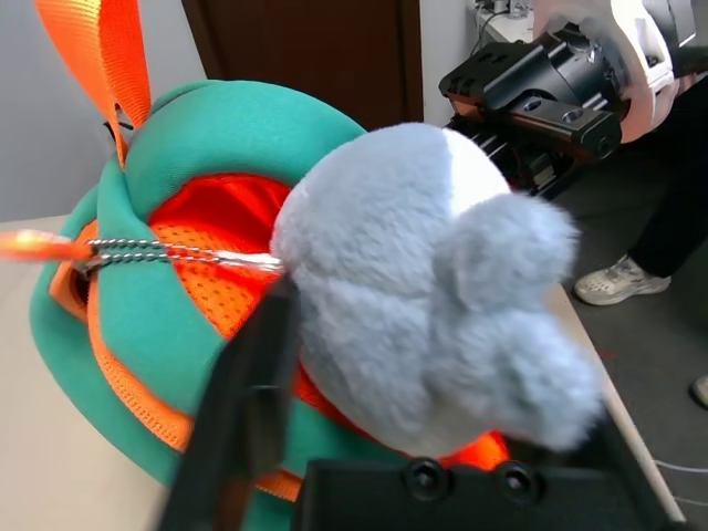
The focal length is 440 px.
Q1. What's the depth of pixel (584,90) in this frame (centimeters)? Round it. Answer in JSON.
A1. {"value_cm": 15}

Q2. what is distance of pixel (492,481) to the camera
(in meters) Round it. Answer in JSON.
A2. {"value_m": 0.06}

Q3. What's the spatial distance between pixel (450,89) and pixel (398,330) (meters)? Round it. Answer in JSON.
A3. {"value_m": 0.12}

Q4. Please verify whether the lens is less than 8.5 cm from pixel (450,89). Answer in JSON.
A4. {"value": false}

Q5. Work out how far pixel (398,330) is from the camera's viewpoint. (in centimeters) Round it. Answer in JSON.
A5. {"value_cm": 9}

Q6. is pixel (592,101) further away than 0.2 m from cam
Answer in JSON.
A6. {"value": false}

